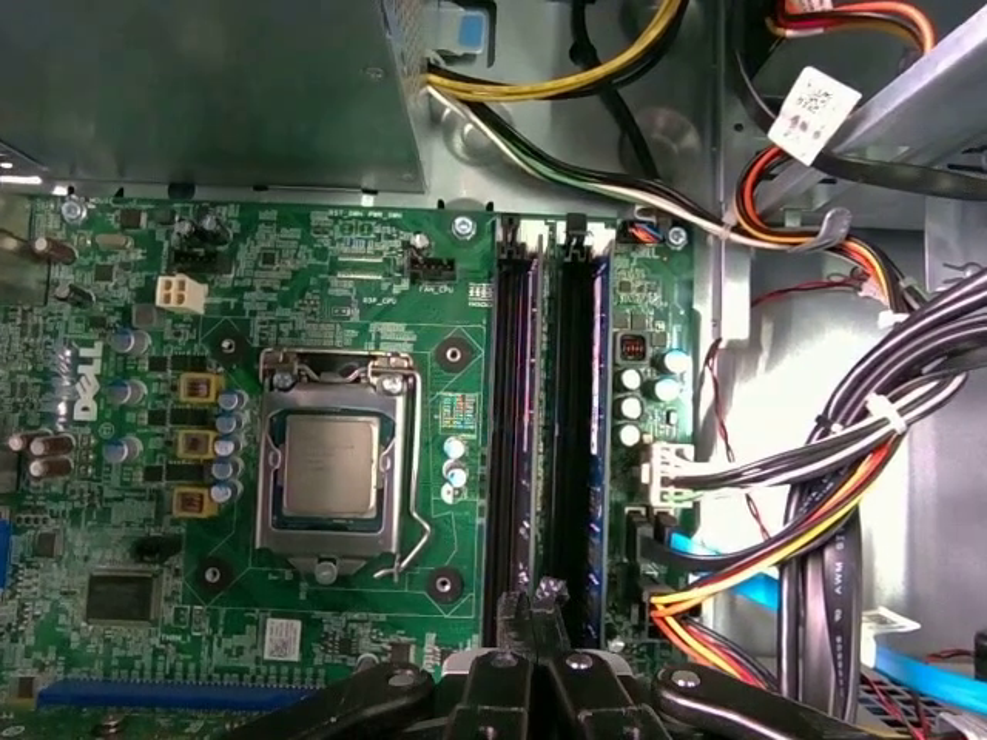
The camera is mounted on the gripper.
Does the processor socket at pixel x=330, y=466 measure less than 13 mm from side to side? no
How far back from the lens is the green motherboard at pixel x=141, y=307, in millimeters? 198 mm
distance camera the processor socket at pixel x=330, y=466
Answer in millimeters. 195 mm
Calculate the distance from the green motherboard at pixel x=141, y=307 to the processor socket at pixel x=330, y=466. Answer in millimeters. 81 mm
